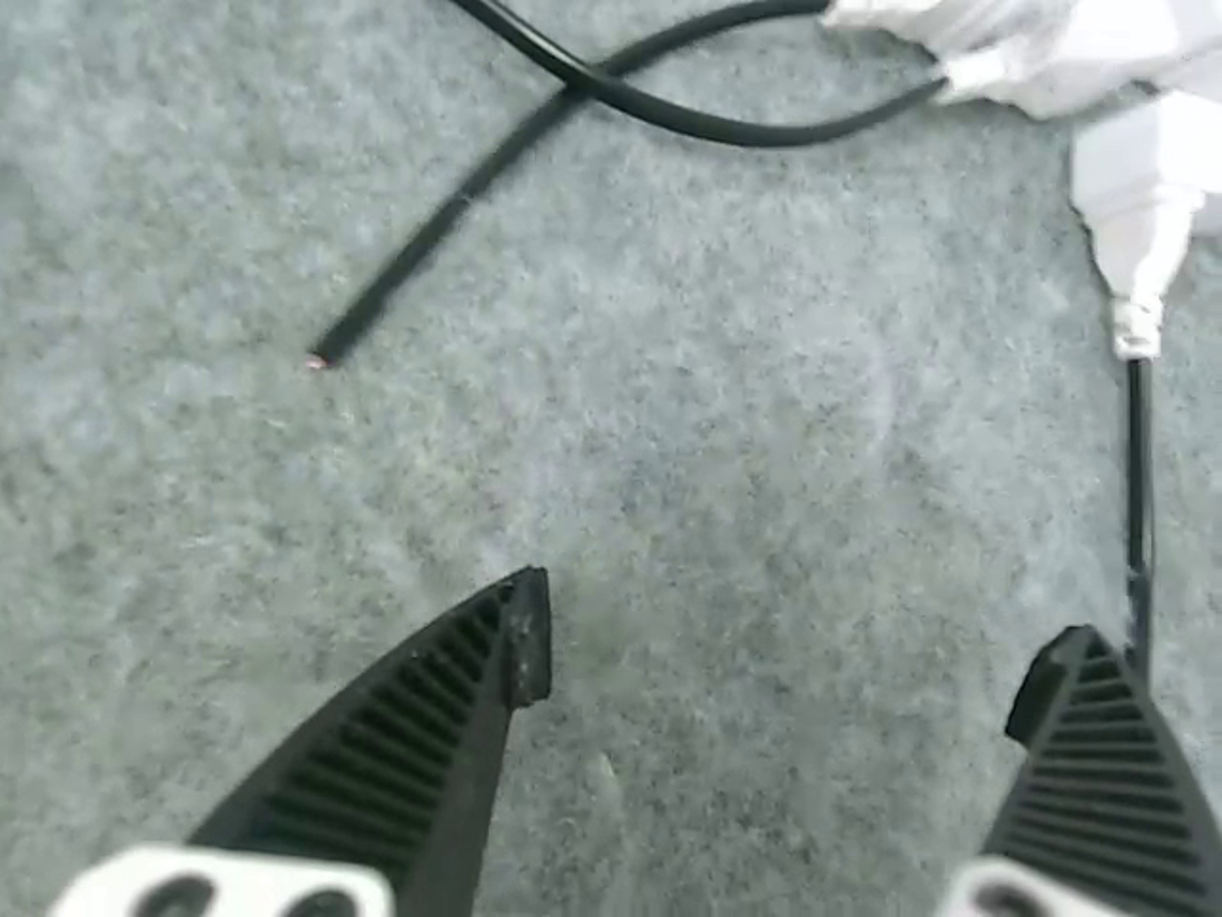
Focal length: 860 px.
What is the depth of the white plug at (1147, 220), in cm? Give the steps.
Real size: about 5.9 cm
Edge pixels: (1147, 104), (1147, 358)
Apparent size = 358 - 104 = 254 px
Distance from the camera = focal length * real size / apparent size = 860 * 5.9 / 254 = 20.0 cm
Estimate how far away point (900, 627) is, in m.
0.178
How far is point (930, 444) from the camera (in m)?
0.187
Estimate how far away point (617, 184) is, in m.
0.165
